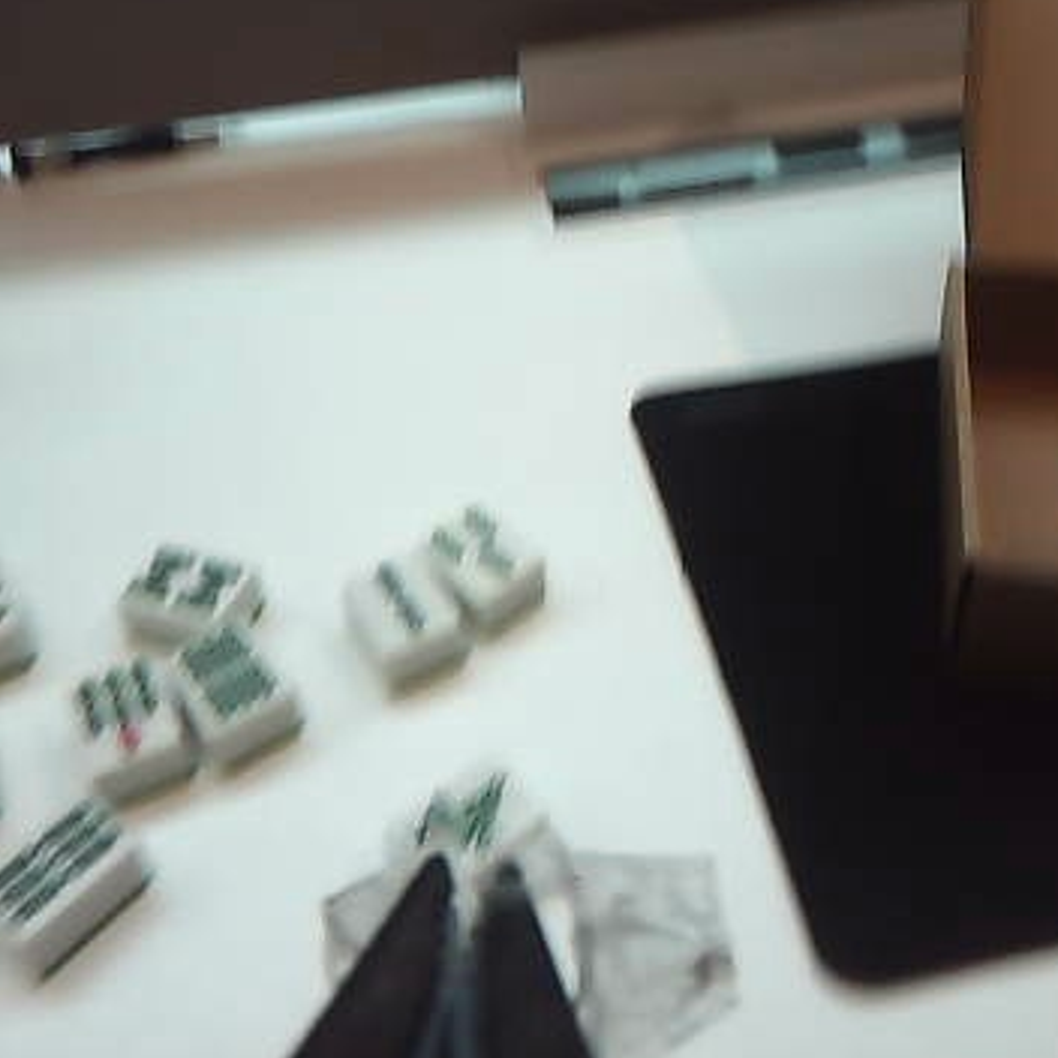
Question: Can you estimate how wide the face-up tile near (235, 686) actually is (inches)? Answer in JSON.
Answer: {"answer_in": 1.3}

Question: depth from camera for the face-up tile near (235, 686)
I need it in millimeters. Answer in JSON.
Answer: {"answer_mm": 481}

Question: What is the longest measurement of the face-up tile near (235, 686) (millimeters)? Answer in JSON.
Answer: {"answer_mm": 47}

